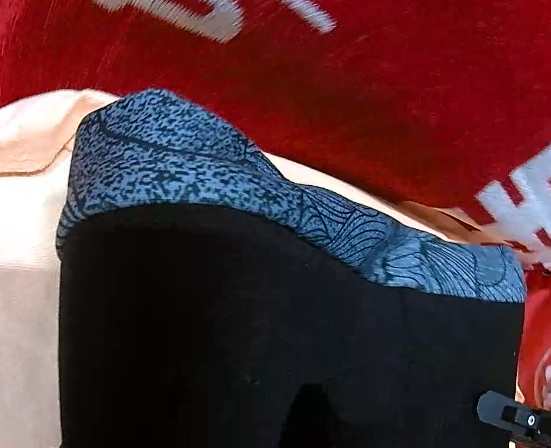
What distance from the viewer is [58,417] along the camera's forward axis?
11.5 centimetres

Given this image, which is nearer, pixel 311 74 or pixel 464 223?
pixel 311 74

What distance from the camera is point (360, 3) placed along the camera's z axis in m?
0.131

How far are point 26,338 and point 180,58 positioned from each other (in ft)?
0.474

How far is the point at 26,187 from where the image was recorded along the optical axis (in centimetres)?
14.6

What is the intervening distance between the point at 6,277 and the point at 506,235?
374 millimetres

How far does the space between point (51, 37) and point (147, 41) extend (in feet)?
0.151

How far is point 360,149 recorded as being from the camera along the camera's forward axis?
216 millimetres

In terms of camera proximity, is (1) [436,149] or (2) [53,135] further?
(1) [436,149]

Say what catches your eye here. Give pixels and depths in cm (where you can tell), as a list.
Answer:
- black pants (273, 365)
- blue-grey patterned waistband (191, 171)
- red blanket (332, 42): 14.8 cm

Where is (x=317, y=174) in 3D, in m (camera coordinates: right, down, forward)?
(0.027, -0.032, 0.231)

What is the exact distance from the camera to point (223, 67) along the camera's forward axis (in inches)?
6.40

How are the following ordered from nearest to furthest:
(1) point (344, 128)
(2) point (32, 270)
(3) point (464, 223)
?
(2) point (32, 270) < (1) point (344, 128) < (3) point (464, 223)

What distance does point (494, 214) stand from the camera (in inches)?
10.34

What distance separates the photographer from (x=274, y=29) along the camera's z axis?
0.469 ft

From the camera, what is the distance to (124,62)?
151mm

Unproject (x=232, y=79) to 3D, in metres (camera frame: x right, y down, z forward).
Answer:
(-0.018, -0.072, 0.169)

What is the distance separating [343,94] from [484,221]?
18.2 centimetres
